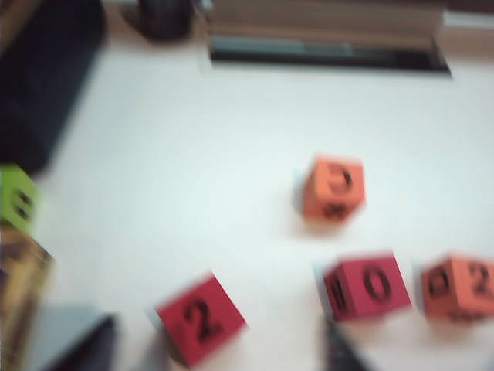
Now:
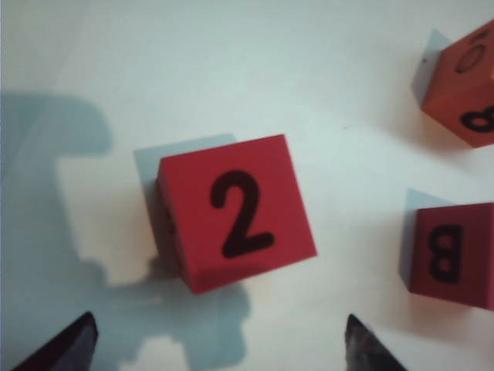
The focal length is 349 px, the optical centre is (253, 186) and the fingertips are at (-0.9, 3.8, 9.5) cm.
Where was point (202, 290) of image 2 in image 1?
[193, 366]
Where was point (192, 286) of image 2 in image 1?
[188, 365]
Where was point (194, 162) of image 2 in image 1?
[170, 303]
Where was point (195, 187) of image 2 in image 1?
[175, 315]
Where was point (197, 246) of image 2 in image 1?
[184, 344]
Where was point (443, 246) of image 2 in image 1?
[335, 289]
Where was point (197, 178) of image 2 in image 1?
[174, 310]
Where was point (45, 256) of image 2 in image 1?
out of view
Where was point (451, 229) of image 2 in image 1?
[335, 278]
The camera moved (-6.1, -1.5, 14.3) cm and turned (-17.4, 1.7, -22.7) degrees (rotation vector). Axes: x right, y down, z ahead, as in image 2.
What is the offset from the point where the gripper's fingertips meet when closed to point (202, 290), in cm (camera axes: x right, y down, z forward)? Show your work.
Same point in image 1: (193, 366)
Lens distortion: small
With the camera's turn undone = (193, 366) rotated by (17.4, -1.7, 22.7) degrees = (148, 215)
Disparity in y = 215 − 290 = -75 px
Pixels from centre = 215 − 186 = 29 px
Depth = (focal length × move down − pixels from centre × move ahead) ÷ disparity = (349 × (-1.5) − 29 × 14.3) ÷ (-75) = (-523.5 − 414.7) ÷ (-75) = -938.2 ÷ (-75) = 12.5 cm
Right of the camera = (x − centre x) × depth ÷ focal length = (202 − 253) × 12.5 ÷ 349 = -1.8 cm
Down from the camera = (y − centre y) × depth ÷ focal length = (290 − 186) × 12.5 ÷ 349 = 3.7 cm
From the fingertips = (right, down, depth) − fingertips = (-1.8, 3.7, 12.5) − (-0.9, 3.8, 9.5) = (-0.9, -0.1, 3.0) cm
If I closed now, would that point be between the fingertips? no
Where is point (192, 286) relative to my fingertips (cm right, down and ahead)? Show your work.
Same point in image 1: (188, 365)
Lens distortion: small
With the camera's turn undone = (188, 365) rotated by (17.4, -1.7, 22.7) degrees = (144, 213)
Disparity in y = 213 − 286 = -73 px
Pixels from centre = 213 − 186 = 27 px
Depth = (focal length × move down − pixels from centre × move ahead) ÷ disparity = (349 × (-1.5) − 27 × 14.3) ÷ (-73) = (-523.5 − 386.1) ÷ (-73) = -909.6 ÷ (-73) = 12.5 cm
Right of the camera = (x − centre x) × depth ÷ focal length = (192 − 253) × 12.5 ÷ 349 = -2.2 cm
Down from the camera = (y − centre y) × depth ÷ focal length = (286 − 186) × 12.5 ÷ 349 = 3.6 cm
From the fingertips = (right, down, depth) − fingertips = (-2.2, 3.6, 12.5) − (-0.9, 3.8, 9.5) = (-1.3, -0.2, 3.0) cm
If I closed now, would that point be between the fingertips? no
